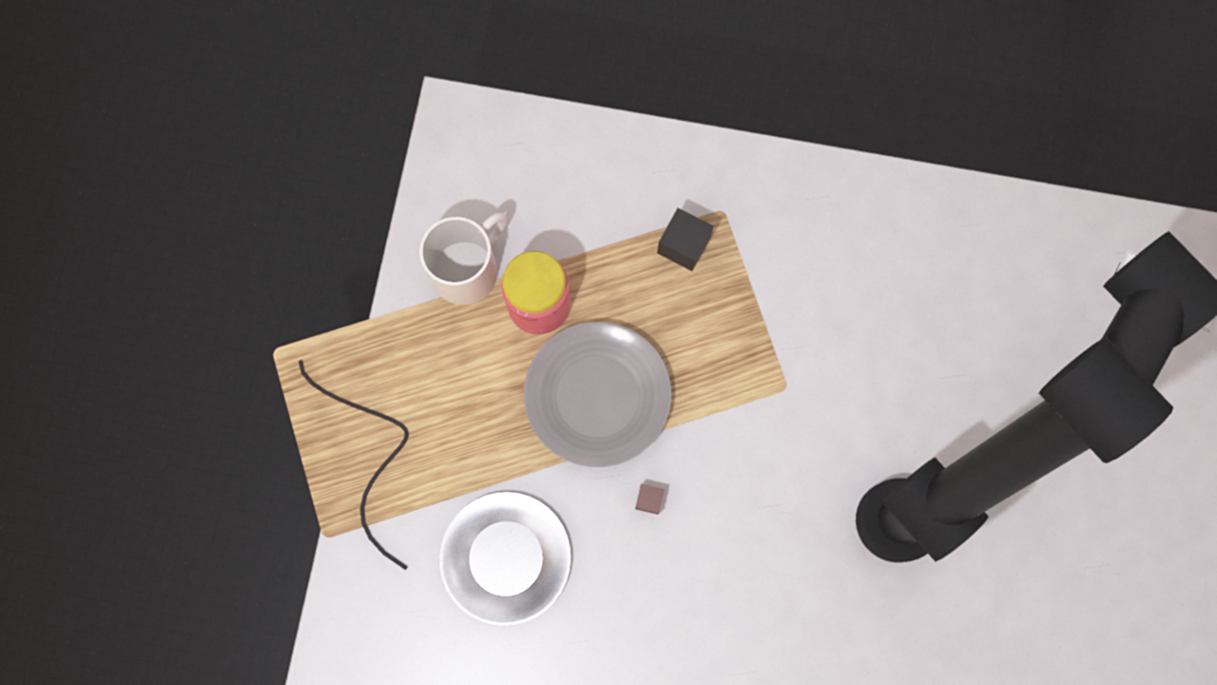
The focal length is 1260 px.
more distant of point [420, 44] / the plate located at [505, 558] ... point [420, 44]
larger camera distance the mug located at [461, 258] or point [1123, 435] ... mug located at [461, 258]
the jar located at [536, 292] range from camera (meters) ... 1.4
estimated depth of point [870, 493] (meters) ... 1.4
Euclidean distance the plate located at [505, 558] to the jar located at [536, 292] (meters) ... 0.3
